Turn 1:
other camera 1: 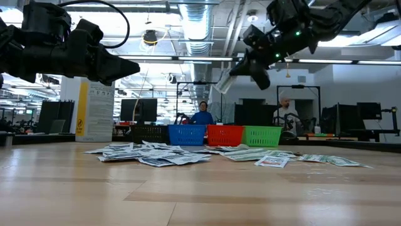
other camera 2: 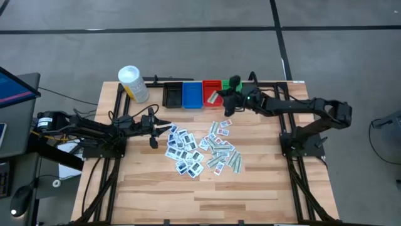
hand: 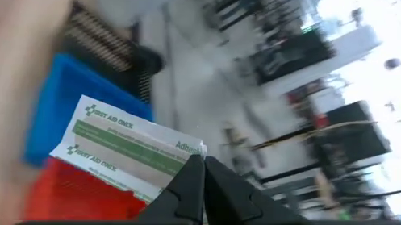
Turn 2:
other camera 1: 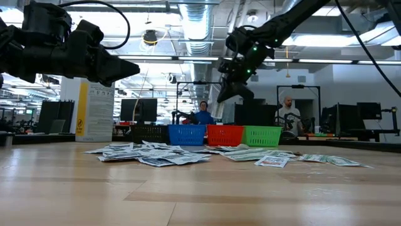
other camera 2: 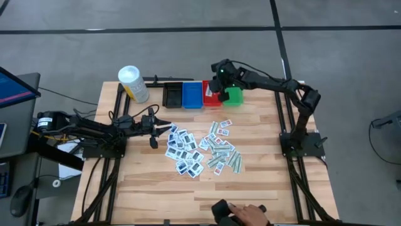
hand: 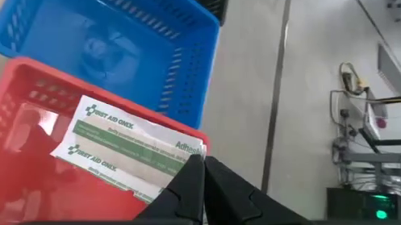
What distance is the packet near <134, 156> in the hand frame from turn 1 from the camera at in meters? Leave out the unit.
0.10
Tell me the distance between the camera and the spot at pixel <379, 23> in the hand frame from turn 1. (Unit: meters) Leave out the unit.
3.85
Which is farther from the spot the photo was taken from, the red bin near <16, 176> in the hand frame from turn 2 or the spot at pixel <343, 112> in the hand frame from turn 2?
spot at pixel <343, 112> in the hand frame from turn 2
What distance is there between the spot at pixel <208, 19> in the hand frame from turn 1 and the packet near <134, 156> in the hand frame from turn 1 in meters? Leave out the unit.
4.66
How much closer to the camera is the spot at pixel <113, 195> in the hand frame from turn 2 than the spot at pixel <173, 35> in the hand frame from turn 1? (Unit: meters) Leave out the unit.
2.86
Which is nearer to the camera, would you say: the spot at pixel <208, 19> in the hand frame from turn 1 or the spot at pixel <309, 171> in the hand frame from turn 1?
spot at pixel <309, 171> in the hand frame from turn 1
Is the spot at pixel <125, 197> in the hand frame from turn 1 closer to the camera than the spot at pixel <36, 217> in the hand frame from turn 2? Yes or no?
No
